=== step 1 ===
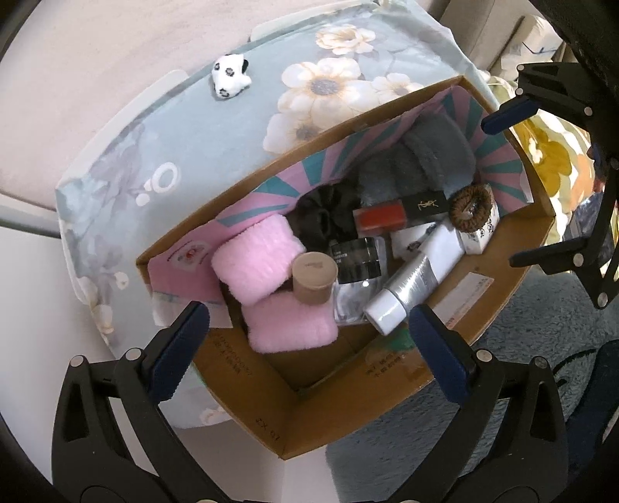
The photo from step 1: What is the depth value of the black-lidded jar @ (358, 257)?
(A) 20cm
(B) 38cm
A
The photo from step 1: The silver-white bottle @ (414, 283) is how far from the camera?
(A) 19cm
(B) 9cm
A
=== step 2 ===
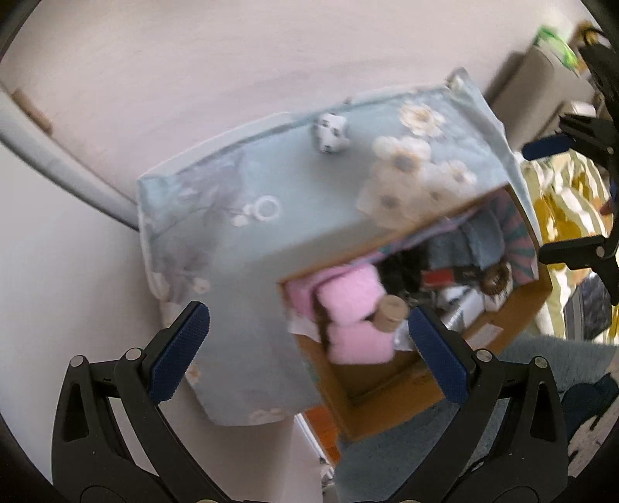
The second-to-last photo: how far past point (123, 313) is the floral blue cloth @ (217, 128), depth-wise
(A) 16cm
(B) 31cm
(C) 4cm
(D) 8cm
C
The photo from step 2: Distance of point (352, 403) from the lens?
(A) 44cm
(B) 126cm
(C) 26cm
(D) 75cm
C
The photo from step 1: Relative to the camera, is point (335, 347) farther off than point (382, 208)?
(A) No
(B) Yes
B
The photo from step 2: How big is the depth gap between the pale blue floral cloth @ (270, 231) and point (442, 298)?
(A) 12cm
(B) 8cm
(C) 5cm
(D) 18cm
C
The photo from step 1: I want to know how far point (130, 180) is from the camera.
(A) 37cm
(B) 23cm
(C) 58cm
B
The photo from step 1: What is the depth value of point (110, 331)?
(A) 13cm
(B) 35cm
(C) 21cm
C
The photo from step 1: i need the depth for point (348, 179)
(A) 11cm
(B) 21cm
B
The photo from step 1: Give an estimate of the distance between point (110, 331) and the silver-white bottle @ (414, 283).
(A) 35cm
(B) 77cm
A
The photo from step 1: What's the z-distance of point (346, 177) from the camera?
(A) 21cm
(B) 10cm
A
